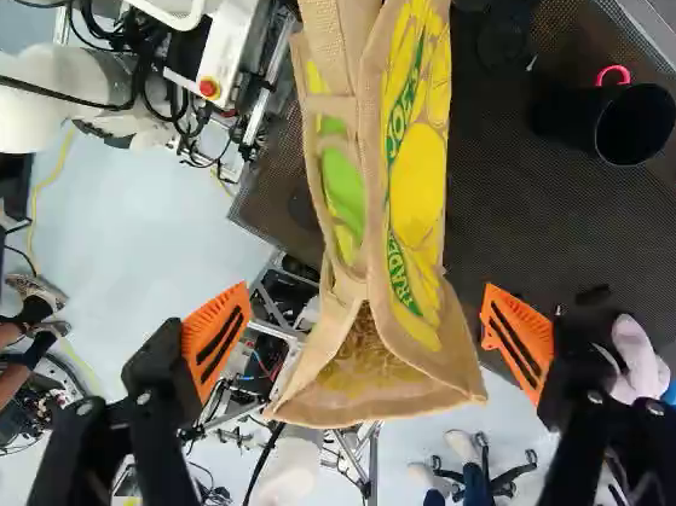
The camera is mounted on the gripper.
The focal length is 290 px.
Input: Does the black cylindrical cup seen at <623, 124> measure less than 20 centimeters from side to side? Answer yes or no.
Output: yes
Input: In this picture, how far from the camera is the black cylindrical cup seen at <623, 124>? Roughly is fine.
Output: approx. 36 centimeters
